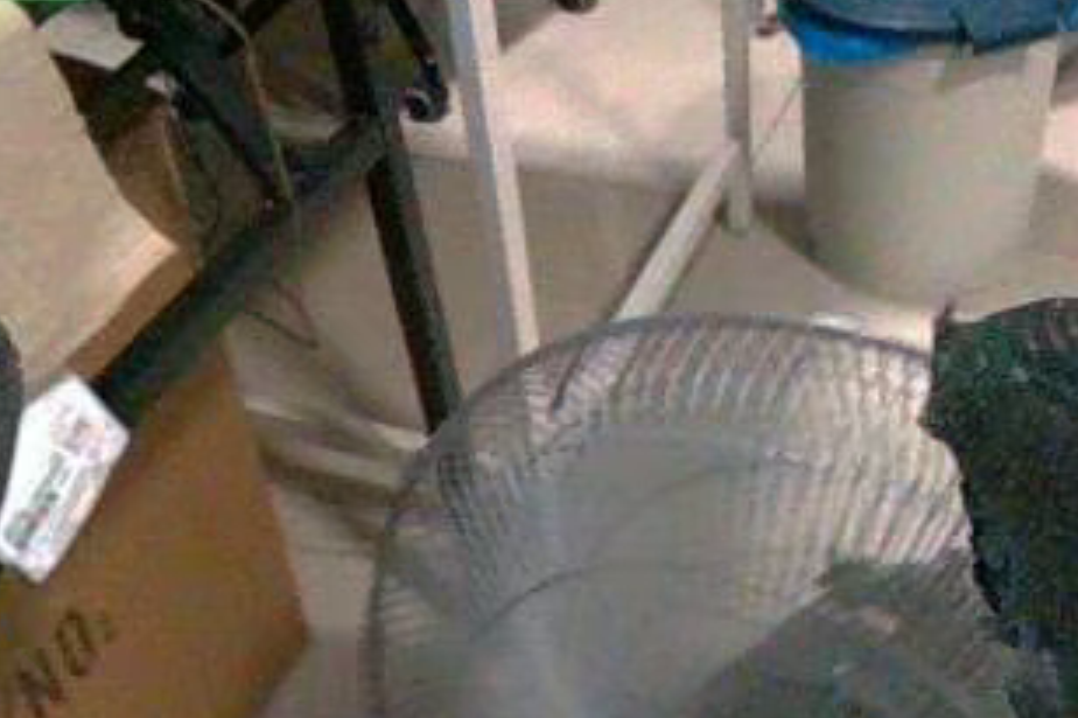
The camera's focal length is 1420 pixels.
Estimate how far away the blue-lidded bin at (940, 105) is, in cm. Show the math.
Real size ≈ 19.9 cm
Edge pixels: (803, 123), (1053, 91)
Size in the image = √((1053 - 803)² + (123 - 91)²) = 252 px
Distance from the camera = focal length · real size / size in the image = 1420 · 19.9 / 252 = 112.1 cm
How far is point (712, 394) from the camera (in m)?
0.581
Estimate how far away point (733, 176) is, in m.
1.356
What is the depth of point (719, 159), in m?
1.318
